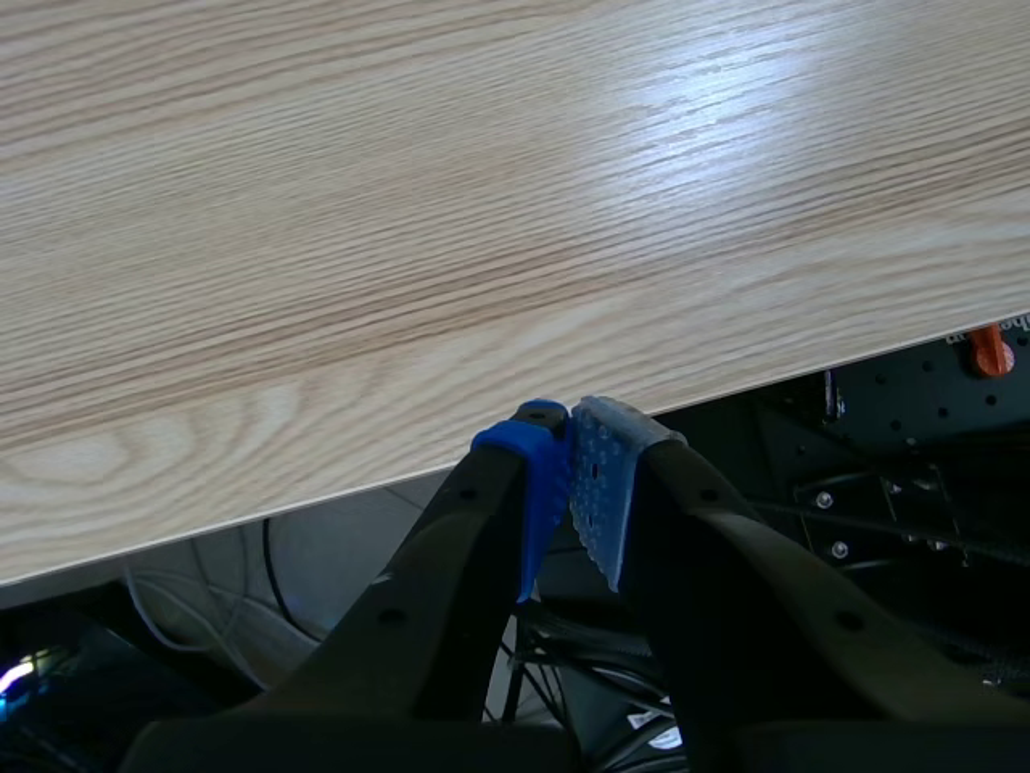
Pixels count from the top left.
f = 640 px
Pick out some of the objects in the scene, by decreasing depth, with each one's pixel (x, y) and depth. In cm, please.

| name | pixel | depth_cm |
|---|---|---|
| black cable | [533, 614] | 38.0 |
| black cable | [623, 680] | 36.0 |
| black cable | [657, 725] | 35.9 |
| black cable | [644, 702] | 34.5 |
| black cable | [1000, 551] | 30.6 |

